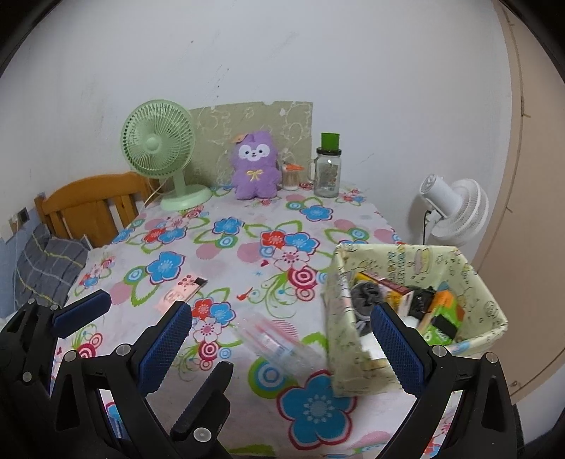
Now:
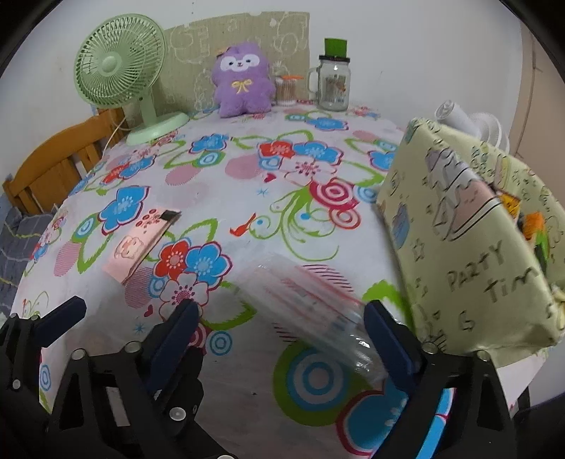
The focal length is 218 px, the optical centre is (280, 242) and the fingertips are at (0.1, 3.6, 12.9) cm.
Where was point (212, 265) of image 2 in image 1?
[224, 314]
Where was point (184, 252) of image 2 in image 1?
[209, 305]
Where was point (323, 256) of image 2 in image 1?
[286, 315]
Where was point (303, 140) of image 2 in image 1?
[294, 231]
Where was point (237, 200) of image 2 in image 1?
[242, 277]
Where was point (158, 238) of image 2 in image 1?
[192, 294]
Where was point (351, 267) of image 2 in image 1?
[301, 323]
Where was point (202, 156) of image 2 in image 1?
[222, 237]
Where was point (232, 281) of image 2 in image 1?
[234, 324]
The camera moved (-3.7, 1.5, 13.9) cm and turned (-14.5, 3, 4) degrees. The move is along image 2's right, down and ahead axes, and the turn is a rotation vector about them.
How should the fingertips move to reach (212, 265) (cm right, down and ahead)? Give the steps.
Match in image 1: (224, 314)
Lens distortion: small
With the camera's turn undone = (224, 314) rotated by (14.5, -3, -4) degrees = (218, 261)
Parallax in x = 218 - 212 = 6 px, too small to triangulate
Depth by eye ≈ 16.2 cm
Right of the camera ≈ -5.3 cm
Down from the camera ≈ 1.8 cm
From the fingertips = (right, down, depth) - fingertips = (-5.3, 1.8, 16.2) - (0.1, 3.6, 12.9) = (-5.4, -1.8, 3.3) cm
Between the fingers? no
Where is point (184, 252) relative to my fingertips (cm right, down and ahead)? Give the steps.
Match in image 1: (209, 305)
Lens distortion: too large to triangulate
Depth by eye ≈ 17.0 cm
Right of the camera ≈ -8.1 cm
Down from the camera ≈ 0.8 cm
From the fingertips = (right, down, depth) - fingertips = (-8.1, 0.8, 17.0) - (0.1, 3.6, 12.9) = (-8.2, -2.8, 4.1) cm
Between the fingers? no
